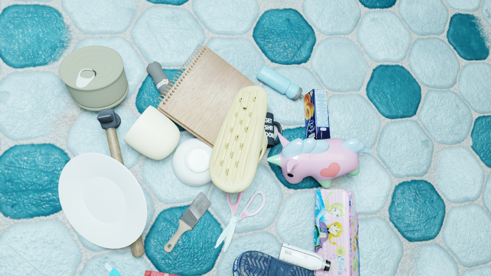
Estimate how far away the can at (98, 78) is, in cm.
76.3
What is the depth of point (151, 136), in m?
0.739
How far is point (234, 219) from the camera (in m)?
0.819
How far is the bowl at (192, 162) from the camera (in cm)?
80.5
